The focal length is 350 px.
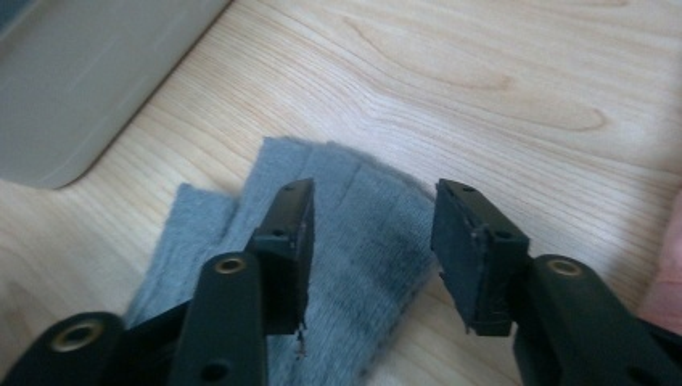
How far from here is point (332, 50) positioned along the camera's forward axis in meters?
0.194

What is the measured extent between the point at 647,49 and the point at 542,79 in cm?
4.4

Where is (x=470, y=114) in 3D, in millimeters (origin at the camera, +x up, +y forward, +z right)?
(36, 162, 60)

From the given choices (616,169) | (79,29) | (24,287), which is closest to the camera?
(616,169)

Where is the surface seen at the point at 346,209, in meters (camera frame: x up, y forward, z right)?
(-0.007, 0.144, 0.003)

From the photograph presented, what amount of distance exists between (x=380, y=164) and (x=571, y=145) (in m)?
0.081

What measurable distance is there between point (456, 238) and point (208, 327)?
0.195 feet

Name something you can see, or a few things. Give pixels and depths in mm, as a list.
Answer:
- flat grey knitted glove (354, 242): 136 mm

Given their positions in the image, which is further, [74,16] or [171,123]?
[171,123]

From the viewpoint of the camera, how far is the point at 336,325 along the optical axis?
0.428 feet

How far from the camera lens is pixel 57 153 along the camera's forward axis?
0.183m

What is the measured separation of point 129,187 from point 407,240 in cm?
15.7

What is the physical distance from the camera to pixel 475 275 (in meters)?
0.075

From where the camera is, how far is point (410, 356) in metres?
0.133

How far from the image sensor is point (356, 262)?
0.131 metres

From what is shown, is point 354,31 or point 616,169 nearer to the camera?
point 616,169

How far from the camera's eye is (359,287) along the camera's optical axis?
125 mm

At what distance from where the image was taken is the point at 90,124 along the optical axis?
0.620ft
